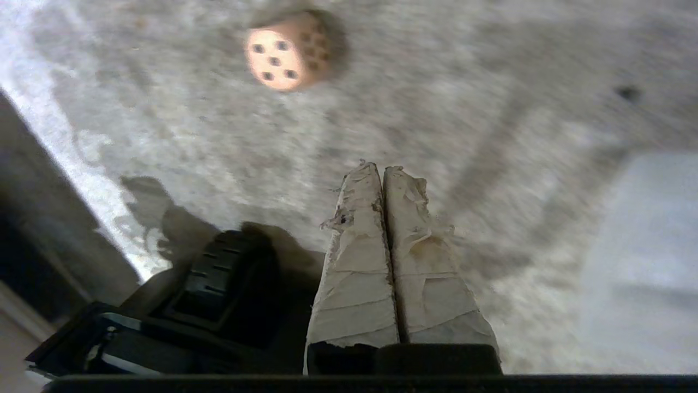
The tan die at (283,51) lies at roughly 10.5 inches from the camera.
The spot at pixel (27,83) appears at a camera distance of 18.3 inches.
The real-world distance between the tan die at (283,51) and the spot at pixel (27,83) is approximately 16.9 inches.
